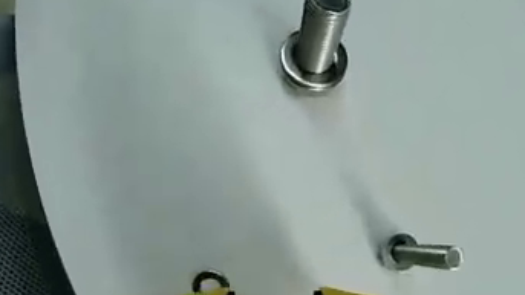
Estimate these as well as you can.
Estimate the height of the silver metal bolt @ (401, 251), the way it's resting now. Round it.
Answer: Around 6 cm
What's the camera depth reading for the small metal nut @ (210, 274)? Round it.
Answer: Around 16 cm
